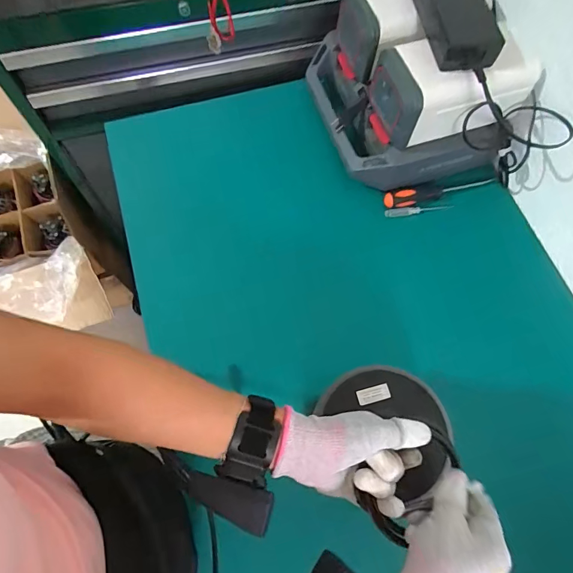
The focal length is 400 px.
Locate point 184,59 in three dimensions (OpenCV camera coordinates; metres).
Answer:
(-0.180, -0.401, 0.712)

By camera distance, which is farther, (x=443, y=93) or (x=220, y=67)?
(x=220, y=67)

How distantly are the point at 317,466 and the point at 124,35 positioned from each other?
682mm

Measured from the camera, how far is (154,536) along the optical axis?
39.7 centimetres

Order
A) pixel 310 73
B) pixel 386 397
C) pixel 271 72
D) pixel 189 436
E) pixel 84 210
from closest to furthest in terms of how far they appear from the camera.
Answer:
1. pixel 189 436
2. pixel 386 397
3. pixel 310 73
4. pixel 271 72
5. pixel 84 210

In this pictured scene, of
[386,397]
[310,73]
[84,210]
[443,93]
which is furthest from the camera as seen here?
[84,210]

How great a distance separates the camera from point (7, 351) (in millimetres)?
245

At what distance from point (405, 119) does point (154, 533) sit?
56.4 centimetres

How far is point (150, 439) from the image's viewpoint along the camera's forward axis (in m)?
0.320

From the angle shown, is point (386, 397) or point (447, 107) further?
point (447, 107)

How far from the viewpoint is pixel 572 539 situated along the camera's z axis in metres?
0.489

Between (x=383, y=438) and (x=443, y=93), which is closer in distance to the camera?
(x=383, y=438)

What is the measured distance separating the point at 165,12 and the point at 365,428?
65.5 centimetres

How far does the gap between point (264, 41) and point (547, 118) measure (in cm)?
48.8

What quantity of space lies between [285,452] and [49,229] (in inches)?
38.04

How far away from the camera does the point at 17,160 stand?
3.441 ft

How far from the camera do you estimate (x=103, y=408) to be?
294 mm

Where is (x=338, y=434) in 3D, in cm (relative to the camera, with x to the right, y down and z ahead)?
(4.2, 12.1, 32.8)

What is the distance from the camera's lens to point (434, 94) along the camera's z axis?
0.506m

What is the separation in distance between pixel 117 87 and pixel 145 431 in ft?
2.150

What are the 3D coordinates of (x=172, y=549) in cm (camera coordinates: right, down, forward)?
(-11.2, 25.8, 39.5)

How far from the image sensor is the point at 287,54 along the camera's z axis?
768mm

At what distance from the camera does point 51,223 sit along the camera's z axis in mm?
1024
